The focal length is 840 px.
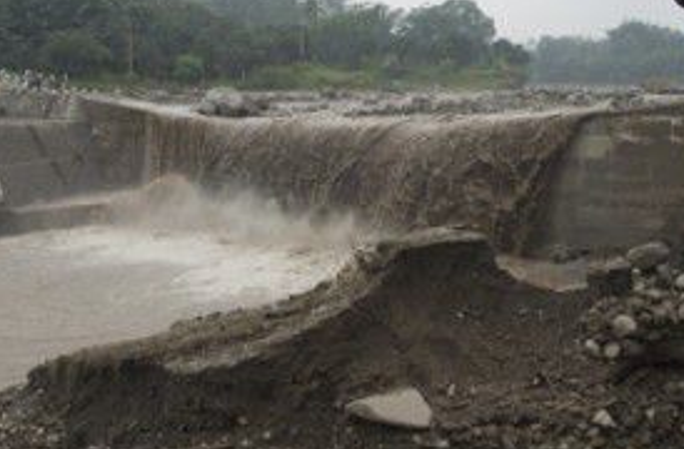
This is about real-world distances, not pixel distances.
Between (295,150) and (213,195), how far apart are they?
2701mm

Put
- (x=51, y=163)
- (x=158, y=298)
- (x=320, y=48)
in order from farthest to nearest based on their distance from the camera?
(x=320, y=48) > (x=51, y=163) > (x=158, y=298)

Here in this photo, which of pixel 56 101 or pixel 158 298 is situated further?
pixel 56 101

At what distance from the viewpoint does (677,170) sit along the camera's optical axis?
28.4ft

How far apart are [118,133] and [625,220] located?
14130 millimetres

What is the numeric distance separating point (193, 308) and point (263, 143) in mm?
4012

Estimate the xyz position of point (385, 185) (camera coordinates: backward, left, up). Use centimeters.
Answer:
(-1215, -64, 58)

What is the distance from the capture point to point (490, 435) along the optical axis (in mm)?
4903

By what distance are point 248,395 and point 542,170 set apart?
5447mm

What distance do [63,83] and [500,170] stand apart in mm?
36396

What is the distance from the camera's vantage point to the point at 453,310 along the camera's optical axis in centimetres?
584

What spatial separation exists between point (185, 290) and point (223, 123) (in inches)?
175

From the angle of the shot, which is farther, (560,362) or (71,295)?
(71,295)

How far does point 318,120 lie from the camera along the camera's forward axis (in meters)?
14.4

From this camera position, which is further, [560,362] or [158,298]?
[158,298]

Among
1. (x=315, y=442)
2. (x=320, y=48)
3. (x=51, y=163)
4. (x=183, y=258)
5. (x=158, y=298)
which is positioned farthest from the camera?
(x=320, y=48)

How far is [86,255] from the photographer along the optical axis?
1600 cm

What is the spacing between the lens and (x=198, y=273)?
13.6 m

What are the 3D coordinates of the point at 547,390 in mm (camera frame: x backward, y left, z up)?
(-5200, -1262, -998)

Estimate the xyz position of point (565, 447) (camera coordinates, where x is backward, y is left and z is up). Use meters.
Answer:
(-4.80, -1.26, -1.23)

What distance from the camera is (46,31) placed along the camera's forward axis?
48171 mm

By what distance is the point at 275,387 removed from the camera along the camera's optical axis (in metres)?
5.31

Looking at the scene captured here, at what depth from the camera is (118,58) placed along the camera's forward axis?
4911cm
